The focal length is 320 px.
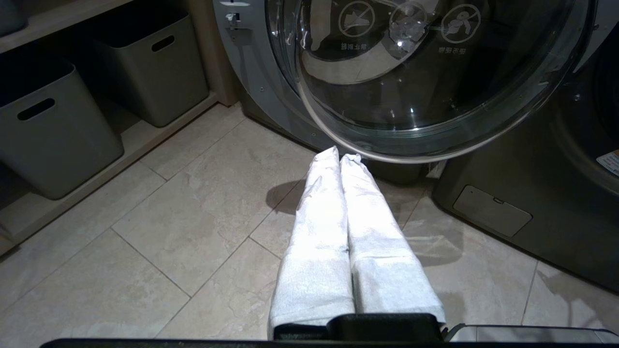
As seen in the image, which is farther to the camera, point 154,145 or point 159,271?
point 154,145

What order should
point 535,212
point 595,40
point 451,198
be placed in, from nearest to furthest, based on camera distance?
point 595,40, point 535,212, point 451,198

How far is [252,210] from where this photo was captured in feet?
3.070

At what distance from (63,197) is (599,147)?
1323 millimetres

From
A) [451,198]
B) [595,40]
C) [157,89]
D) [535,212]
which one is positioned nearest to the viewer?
[595,40]

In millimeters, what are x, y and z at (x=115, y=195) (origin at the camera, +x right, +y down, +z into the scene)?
(-604, 52, 965)

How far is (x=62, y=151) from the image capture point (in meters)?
0.831

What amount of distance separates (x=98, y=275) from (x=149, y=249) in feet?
0.439

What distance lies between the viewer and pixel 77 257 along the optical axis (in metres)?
0.838

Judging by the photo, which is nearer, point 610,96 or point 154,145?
point 610,96

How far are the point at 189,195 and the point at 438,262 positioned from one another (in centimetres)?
74.6

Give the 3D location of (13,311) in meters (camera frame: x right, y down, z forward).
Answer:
(-0.720, 0.324, 0.754)

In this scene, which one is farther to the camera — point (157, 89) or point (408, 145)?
point (157, 89)

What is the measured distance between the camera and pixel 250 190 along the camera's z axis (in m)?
0.985

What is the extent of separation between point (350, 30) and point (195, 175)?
0.731 metres

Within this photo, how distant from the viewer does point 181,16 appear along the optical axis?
1012 mm

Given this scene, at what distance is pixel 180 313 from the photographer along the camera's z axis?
0.743 metres

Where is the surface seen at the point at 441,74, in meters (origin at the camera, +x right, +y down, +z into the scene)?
(0.215, -0.170, 0.508)

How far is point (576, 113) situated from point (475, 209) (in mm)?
327

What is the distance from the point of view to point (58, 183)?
87.0 cm

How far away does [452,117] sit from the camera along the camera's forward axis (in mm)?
513

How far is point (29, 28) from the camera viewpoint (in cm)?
69.0

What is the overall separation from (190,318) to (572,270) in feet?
3.081
